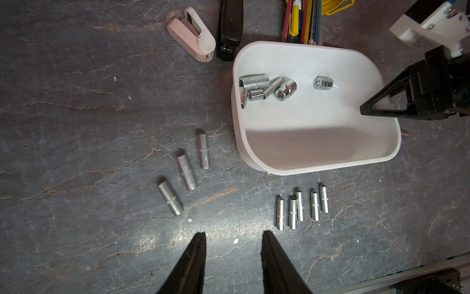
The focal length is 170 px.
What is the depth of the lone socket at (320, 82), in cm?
30.6
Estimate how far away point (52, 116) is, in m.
0.204
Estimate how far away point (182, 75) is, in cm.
24.7
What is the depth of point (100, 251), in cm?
21.4
